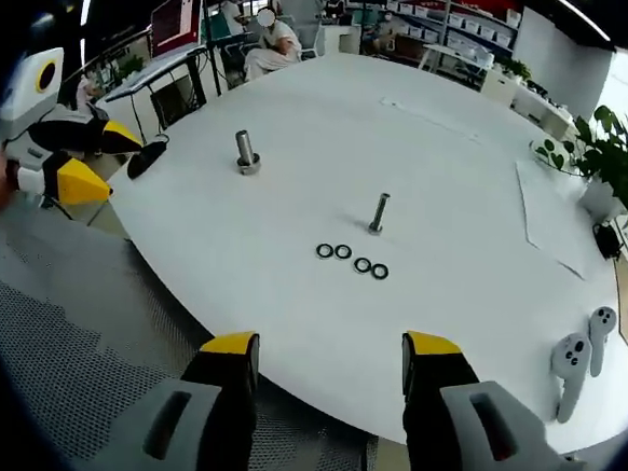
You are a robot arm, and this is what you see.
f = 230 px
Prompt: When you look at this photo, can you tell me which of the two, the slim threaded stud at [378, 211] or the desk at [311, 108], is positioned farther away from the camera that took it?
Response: The desk

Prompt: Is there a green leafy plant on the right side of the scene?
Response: Yes, there is.

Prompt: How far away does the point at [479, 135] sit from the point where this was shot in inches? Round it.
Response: 16 inches

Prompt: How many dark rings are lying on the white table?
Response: Four.

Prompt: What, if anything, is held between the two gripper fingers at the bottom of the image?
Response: Nothing is held.

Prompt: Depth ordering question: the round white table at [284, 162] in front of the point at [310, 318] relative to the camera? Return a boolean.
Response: False

